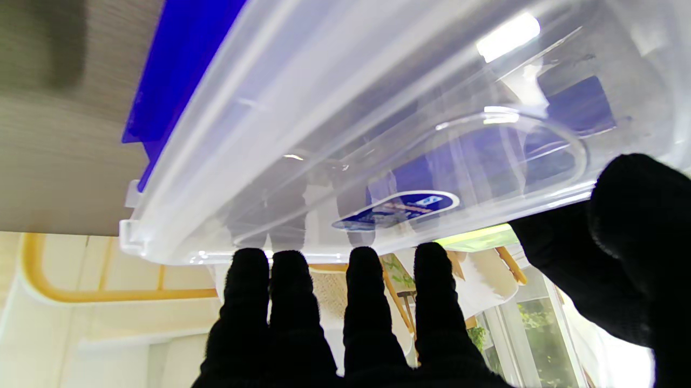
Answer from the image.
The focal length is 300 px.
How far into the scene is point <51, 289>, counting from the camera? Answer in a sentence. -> The depth of point <51, 289> is 27.0 cm.
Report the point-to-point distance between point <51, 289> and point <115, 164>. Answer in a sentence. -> A straight line from point <51, 289> to point <115, 164> would be 19.2 cm long.
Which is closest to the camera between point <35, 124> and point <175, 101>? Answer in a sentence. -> Of point <175, 101> and point <35, 124>, the one nearer the lens is point <175, 101>.
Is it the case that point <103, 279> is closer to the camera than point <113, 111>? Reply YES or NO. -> NO
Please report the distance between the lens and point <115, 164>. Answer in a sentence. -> The image puts point <115, 164> at a depth of 18.3 cm.
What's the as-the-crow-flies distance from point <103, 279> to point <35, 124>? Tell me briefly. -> Straight-line distance, point <103, 279> to point <35, 124>: 22.1 cm.
